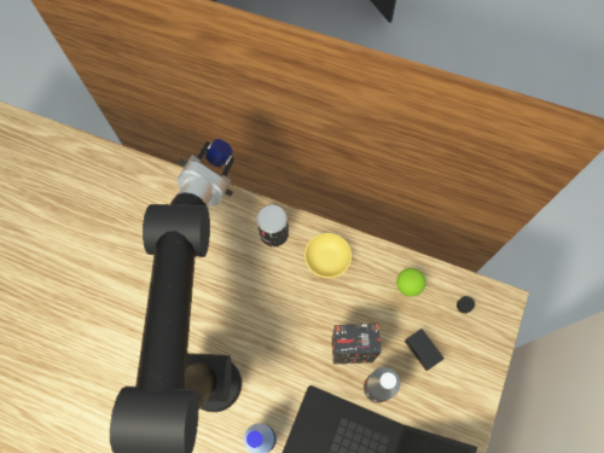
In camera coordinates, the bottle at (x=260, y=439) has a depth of 1.00 m.
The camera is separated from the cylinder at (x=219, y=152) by 1.17 m.
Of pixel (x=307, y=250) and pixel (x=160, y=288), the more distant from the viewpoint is pixel (x=307, y=250).
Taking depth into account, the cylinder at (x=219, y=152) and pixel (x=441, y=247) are 1.12 m apart.
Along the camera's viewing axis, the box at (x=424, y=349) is 1.25 m out.
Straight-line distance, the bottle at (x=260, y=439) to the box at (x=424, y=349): 0.45 m.
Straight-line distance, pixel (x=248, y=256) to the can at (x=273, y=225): 0.14 m.
